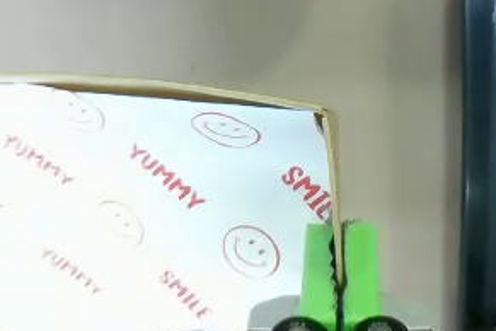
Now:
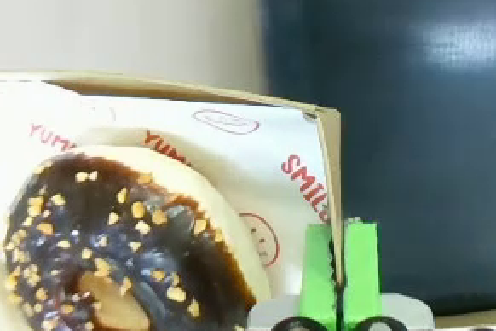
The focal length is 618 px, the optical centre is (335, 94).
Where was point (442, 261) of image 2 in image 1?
out of view
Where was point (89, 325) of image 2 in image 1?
out of view
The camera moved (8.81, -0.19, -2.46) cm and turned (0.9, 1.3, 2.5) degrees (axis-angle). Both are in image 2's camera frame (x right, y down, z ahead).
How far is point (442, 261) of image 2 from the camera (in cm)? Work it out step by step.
Match in image 1: out of view, so can't triangulate
Depth ≈ 36.8 cm
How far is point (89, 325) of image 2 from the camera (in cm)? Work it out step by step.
Match in image 1: out of view, so can't triangulate
Depth ≈ 15.1 cm
